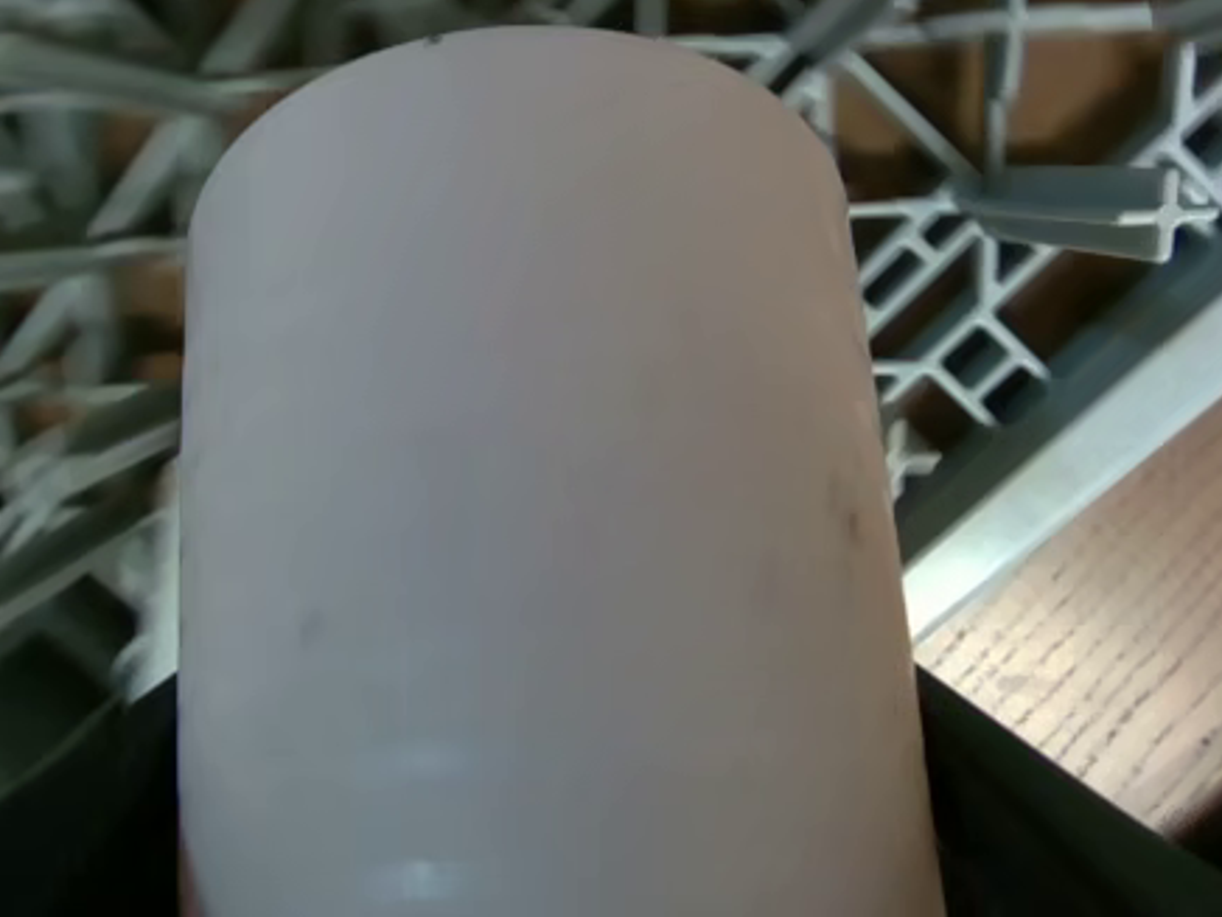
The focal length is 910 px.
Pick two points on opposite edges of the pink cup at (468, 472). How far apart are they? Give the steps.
Actual size ≈ 6.3 cm
Opposite edges: (183, 472), (884, 472)
Size in the image = 884 - 183 = 701 px
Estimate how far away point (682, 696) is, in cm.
6.3
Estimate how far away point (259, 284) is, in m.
0.077
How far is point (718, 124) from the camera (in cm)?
7.8
